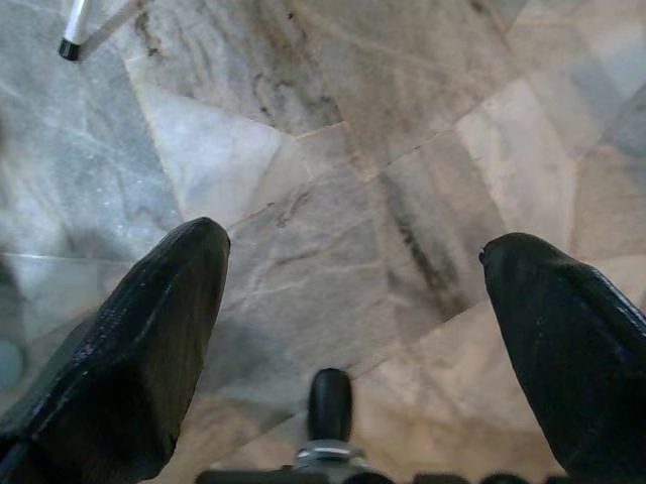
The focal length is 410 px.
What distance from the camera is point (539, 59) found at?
72.5 cm

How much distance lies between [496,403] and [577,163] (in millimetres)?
428

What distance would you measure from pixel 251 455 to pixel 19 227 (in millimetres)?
541

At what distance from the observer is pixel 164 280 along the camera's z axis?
87 mm

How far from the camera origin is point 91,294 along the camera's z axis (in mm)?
679

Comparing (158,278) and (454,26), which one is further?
(454,26)

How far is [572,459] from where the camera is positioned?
70 millimetres

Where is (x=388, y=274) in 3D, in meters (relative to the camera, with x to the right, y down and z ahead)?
(0.108, 0.061, 0.680)

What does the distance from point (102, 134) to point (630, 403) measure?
793 mm

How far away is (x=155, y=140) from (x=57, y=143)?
0.561ft

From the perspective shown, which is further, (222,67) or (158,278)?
(222,67)

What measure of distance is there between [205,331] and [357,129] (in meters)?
0.654

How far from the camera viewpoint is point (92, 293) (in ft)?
2.229

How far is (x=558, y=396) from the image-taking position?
0.074m

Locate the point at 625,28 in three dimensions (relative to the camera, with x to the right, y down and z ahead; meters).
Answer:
(0.553, -0.383, 0.752)

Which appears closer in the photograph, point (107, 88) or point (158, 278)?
point (158, 278)

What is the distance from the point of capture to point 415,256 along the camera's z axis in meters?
0.682

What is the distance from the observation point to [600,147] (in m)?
0.708

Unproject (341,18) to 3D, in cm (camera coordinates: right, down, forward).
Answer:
(3.3, -38.7, 72.2)

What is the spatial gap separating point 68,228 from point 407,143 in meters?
0.591

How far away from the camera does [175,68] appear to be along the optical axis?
2.334 feet
